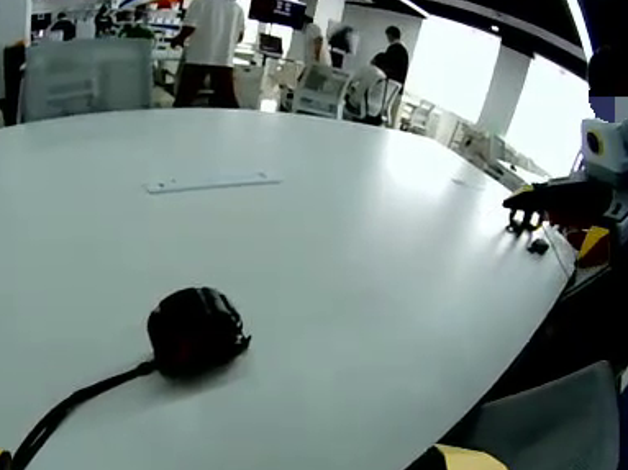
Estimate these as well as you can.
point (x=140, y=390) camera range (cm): 27.0
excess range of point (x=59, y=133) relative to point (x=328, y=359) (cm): 33.4
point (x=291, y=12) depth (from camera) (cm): 421.3
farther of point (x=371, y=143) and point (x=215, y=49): point (x=215, y=49)
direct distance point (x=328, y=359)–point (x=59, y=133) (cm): 85.3
